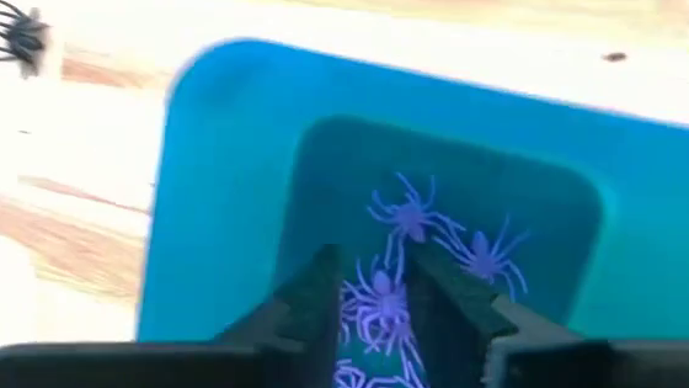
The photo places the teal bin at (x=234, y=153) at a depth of 6.1 in.
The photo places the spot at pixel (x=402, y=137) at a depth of 5.5 in.
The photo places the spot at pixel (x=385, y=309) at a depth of 5.7 in.
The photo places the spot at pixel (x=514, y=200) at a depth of 5.3 in.
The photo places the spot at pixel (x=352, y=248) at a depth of 5.8 in.
